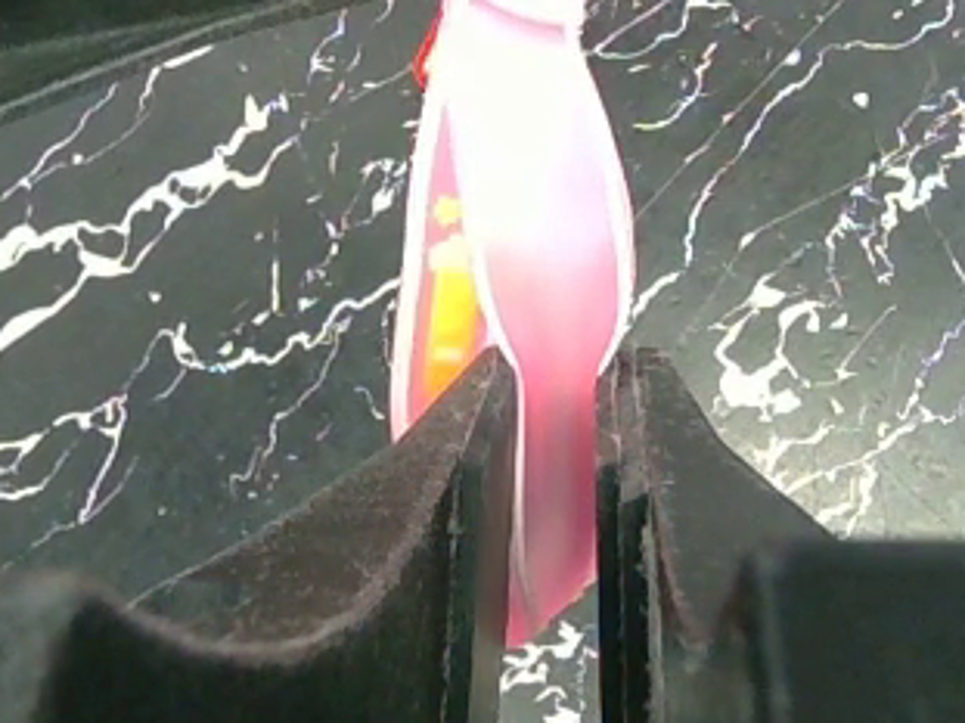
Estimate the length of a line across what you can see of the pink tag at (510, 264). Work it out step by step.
Actual size: about 2.9 cm
Endpoints: (406, 254), (631, 277)
Size in the image = sqrt((631 - 406)^2 + (277 - 254)^2) = 226 px
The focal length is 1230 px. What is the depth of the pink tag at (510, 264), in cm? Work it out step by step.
Distance from the camera = focal length * actual size / size in the image = 1230 * 2.9 / 226 = 15.8 cm
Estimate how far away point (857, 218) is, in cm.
39.2
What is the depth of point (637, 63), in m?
0.41
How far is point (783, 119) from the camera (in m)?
0.41
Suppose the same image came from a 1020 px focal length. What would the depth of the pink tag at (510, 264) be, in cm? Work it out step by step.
Distance from the camera = focal length * actual size / size in the image = 1020 * 2.9 / 226 = 13.1 cm
